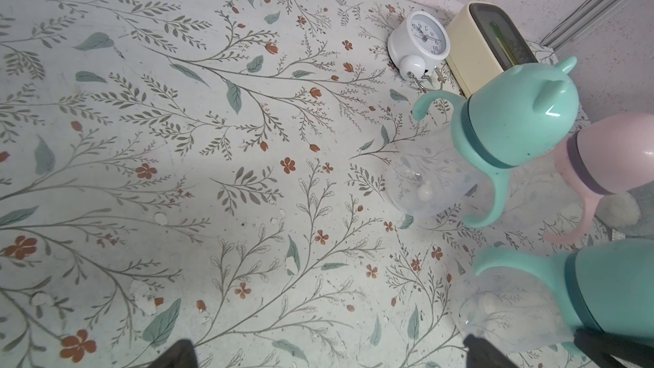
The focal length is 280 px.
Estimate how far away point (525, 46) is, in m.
0.477
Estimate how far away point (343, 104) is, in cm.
35.1
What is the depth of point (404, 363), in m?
0.265
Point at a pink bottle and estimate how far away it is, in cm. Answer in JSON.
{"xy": [617, 154], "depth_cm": 26.0}
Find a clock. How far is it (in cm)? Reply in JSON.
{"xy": [419, 39], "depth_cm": 40.6}
